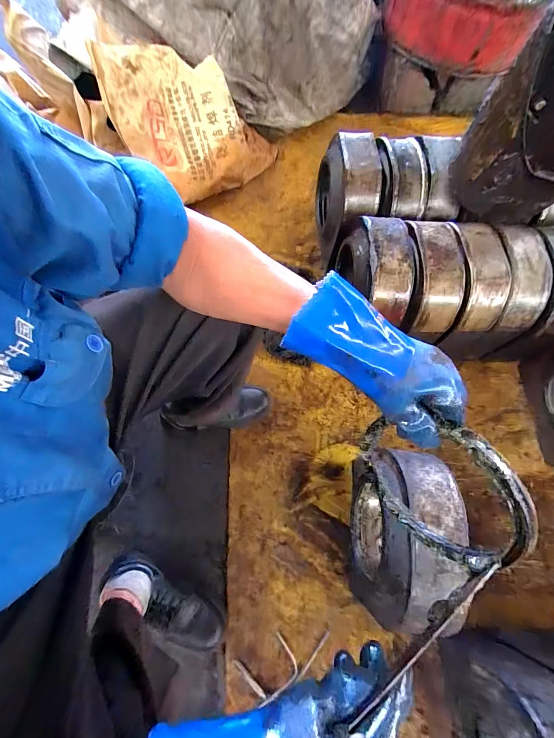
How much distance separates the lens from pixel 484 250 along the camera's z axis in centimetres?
68.7

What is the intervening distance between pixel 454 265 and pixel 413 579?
59.5cm

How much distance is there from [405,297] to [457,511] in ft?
1.42

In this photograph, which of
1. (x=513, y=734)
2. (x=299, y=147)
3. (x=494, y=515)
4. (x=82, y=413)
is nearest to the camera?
(x=82, y=413)

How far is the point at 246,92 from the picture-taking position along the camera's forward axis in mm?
970

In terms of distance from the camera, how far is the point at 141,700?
0.40 m

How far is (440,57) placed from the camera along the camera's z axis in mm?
1008

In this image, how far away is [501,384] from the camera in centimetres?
91.5

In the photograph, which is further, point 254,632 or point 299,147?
point 299,147

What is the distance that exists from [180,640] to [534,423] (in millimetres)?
1004

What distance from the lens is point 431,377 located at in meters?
0.32

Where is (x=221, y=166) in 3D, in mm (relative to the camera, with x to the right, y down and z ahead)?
(-157, -576, 911)

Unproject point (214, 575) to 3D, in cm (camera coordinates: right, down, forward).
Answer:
(-13.7, 45.4, 70.4)

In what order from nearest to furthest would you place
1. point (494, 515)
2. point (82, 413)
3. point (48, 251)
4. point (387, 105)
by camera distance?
1. point (48, 251)
2. point (82, 413)
3. point (494, 515)
4. point (387, 105)

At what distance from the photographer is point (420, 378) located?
1.038 ft

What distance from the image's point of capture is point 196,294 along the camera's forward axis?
13.79 inches

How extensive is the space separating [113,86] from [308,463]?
1006mm

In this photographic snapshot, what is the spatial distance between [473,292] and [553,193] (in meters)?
0.24

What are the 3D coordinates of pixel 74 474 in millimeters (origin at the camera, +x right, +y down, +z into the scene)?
(-193, 100, 305)

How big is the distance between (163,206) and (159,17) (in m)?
0.91

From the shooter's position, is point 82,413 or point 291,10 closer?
point 82,413

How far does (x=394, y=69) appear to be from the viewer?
3.521ft
